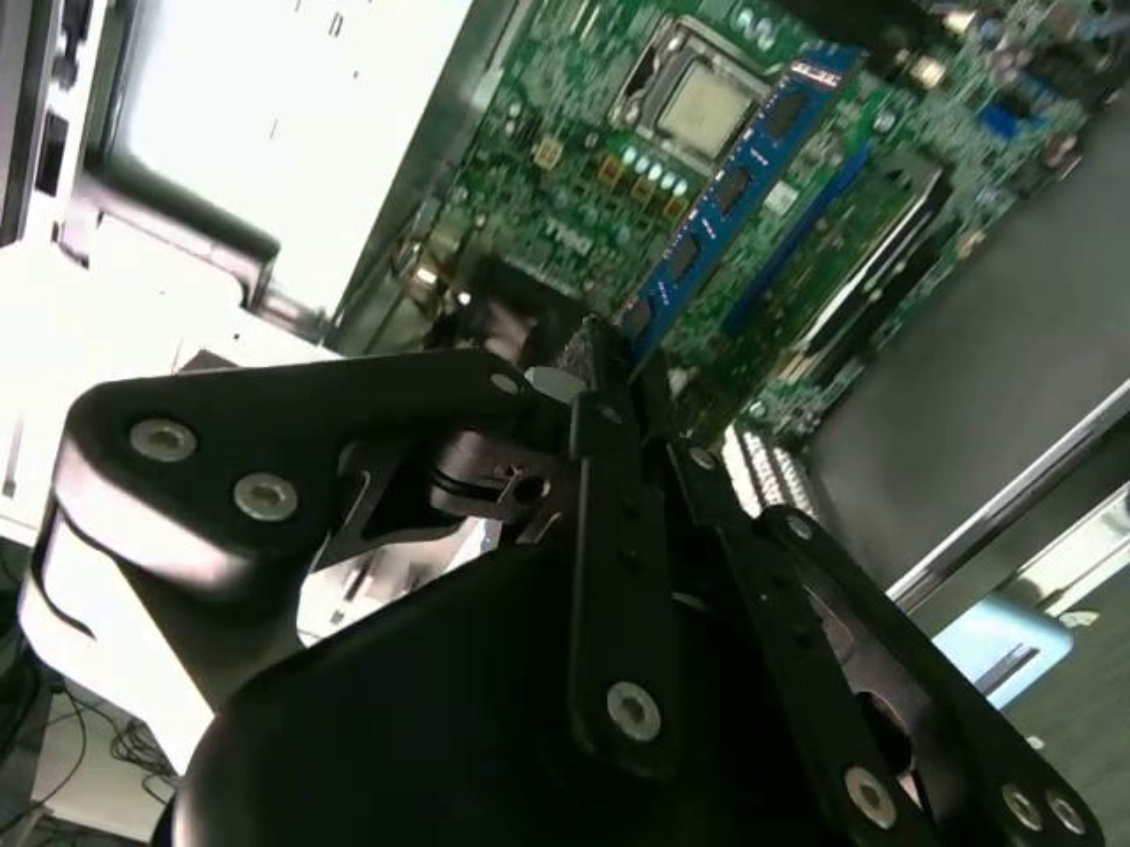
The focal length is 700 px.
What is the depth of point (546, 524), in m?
0.100
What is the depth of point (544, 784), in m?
0.062
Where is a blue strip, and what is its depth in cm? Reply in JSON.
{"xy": [806, 92], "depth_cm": 13.5}
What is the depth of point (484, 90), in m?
0.324
